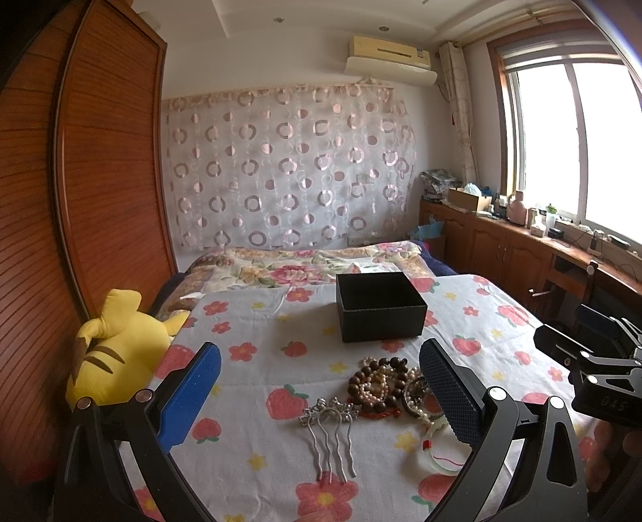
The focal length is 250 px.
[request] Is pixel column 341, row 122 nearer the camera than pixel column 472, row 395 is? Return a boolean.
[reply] False
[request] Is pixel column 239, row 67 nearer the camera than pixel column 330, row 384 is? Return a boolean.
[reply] False
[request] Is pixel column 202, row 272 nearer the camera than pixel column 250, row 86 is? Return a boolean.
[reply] True
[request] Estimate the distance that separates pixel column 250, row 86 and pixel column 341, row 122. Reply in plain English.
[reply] Measured in 3D, the distance from pixel column 250, row 86 to pixel column 341, row 122 is 2.8 ft.
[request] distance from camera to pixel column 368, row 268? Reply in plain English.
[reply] Pixel column 368, row 268 is at a depth of 4.2 ft.
